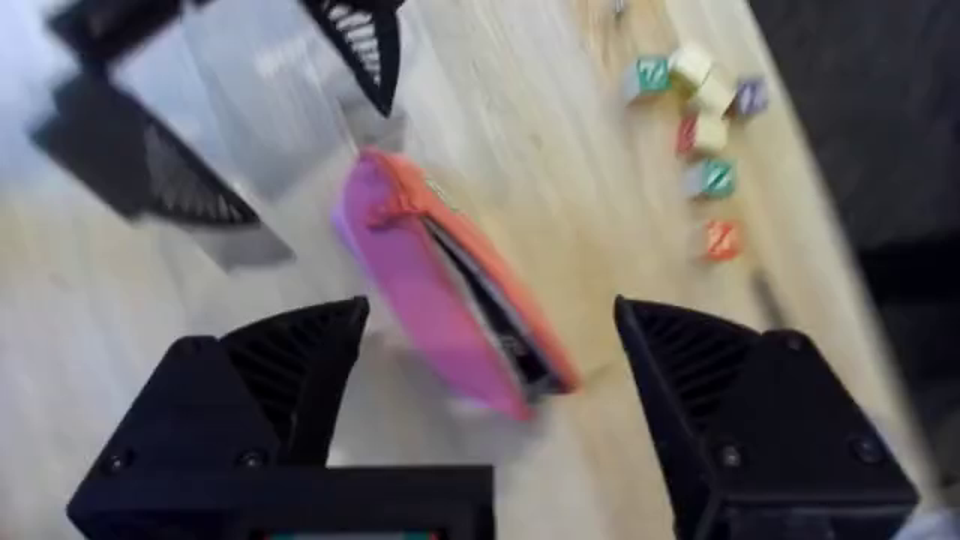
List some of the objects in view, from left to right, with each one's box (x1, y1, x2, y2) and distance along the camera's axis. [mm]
- pink zipper pouch: [333, 152, 576, 420]; 373 mm
- yellow wooden block: [669, 44, 714, 90]; 486 mm
- yellow wooden block: [676, 112, 729, 156]; 480 mm
- yellow wooden block: [692, 68, 736, 116]; 489 mm
- red block: [705, 219, 741, 261]; 471 mm
- purple block: [735, 76, 770, 117]; 496 mm

